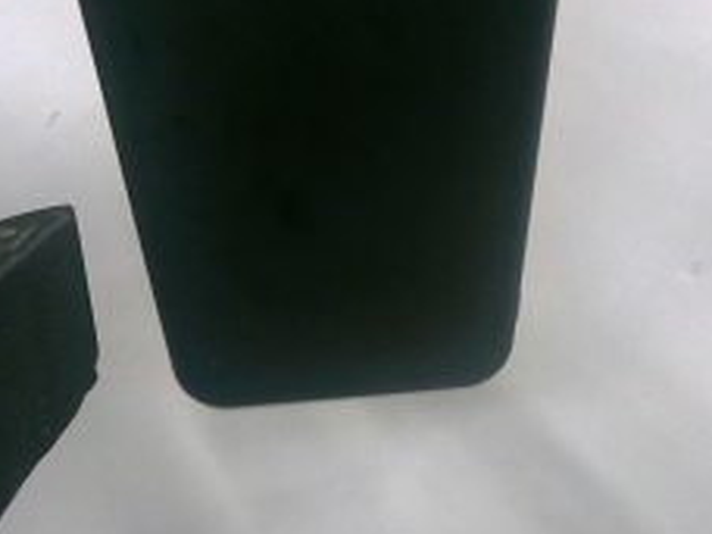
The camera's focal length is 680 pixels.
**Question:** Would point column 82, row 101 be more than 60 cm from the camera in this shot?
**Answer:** no

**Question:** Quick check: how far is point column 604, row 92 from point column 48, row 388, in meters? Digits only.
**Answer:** 0.211

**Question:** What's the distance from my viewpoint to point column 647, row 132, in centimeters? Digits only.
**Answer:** 21.9

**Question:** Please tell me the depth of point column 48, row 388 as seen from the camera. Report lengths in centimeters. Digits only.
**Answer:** 7.8

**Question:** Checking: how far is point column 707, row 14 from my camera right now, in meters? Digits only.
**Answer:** 0.238

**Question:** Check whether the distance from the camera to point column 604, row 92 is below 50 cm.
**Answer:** yes

